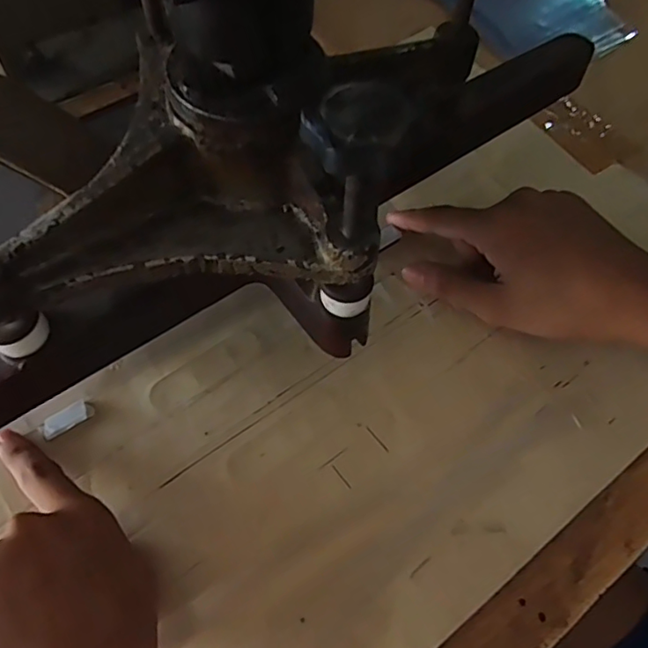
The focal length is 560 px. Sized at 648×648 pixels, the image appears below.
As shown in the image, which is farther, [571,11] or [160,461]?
[571,11]

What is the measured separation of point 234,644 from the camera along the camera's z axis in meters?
0.249

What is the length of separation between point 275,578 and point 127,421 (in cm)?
11.2

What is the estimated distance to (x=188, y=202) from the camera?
22.9 cm

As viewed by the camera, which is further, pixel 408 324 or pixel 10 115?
pixel 408 324

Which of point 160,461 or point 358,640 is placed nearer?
point 358,640

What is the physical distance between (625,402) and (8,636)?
303 millimetres

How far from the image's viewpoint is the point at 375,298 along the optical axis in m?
0.343

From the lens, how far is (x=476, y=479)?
291 mm

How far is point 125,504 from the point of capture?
0.276 metres

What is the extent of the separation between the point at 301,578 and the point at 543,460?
13.7 cm

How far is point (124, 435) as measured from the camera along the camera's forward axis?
0.971 ft

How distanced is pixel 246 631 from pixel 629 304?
239mm

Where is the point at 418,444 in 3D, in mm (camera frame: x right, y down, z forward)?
(50, 64, 300)

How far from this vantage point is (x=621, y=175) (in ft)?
1.288

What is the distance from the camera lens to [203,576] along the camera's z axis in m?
0.260

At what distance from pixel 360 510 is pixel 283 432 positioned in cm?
5.6

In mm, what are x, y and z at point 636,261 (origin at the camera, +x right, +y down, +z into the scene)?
(162, -33, 292)

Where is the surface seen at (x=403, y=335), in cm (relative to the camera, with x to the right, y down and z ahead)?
(4.7, 0.7, 33.4)

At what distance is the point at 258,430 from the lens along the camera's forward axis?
0.980ft

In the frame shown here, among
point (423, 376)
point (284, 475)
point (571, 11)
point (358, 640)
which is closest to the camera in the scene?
point (358, 640)

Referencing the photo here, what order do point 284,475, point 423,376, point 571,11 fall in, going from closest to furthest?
point 284,475 < point 423,376 < point 571,11

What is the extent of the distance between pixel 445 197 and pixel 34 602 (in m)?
0.311
